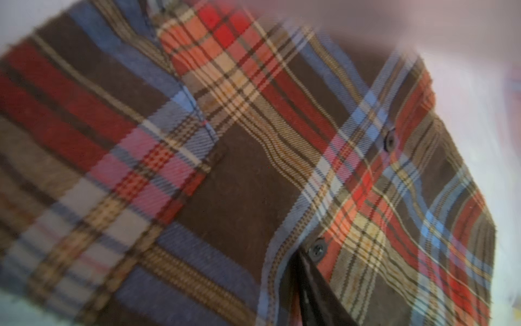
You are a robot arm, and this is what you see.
The shirt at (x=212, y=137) is positioned to the gripper's left.
For the fingertips to be even with the shirt, the arm must advance 0.8 cm.
The lateral and vertical move bringing the gripper in line with the dark button at (x=389, y=144) is 8.9 cm right and 4.0 cm up.
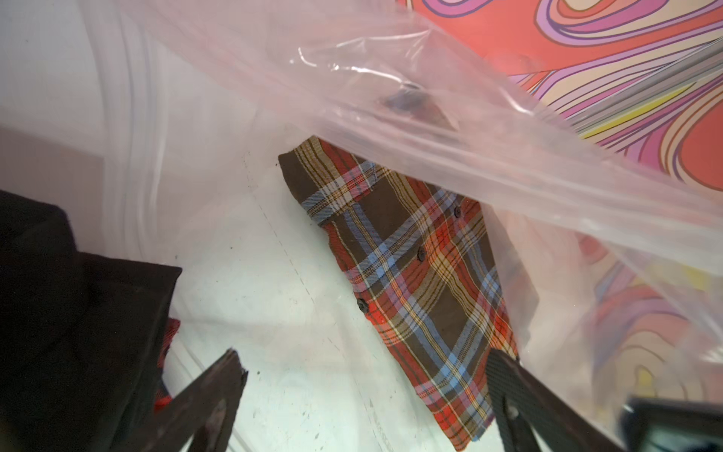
The shirt at (x=408, y=232) is positioned to the gripper's right.
For the fingertips to be even with the shirt at (x=408, y=232), the arm must advance 16.1 cm.
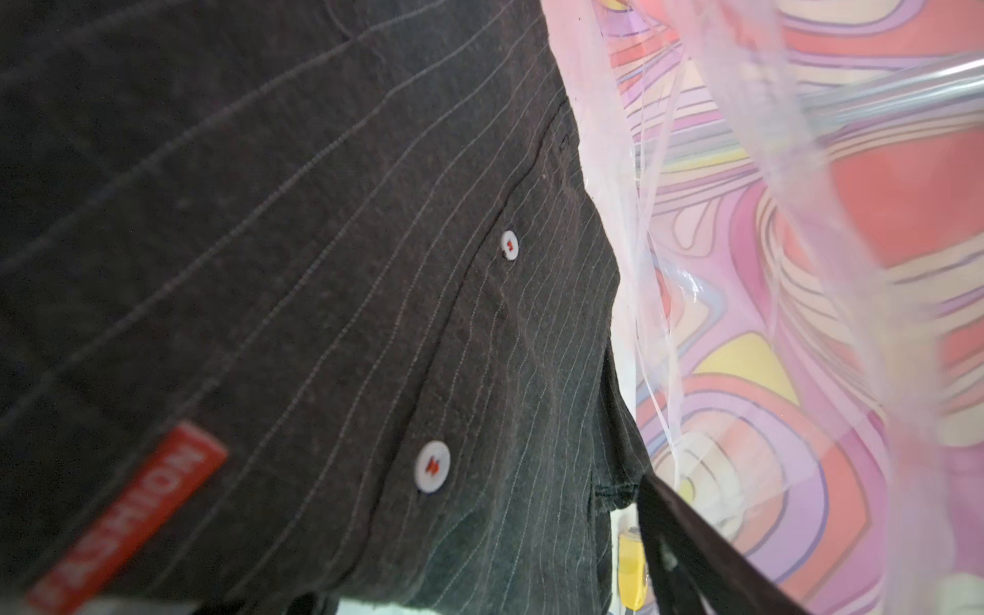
The dark pinstriped shirt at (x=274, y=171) is positioned to the gripper's left.
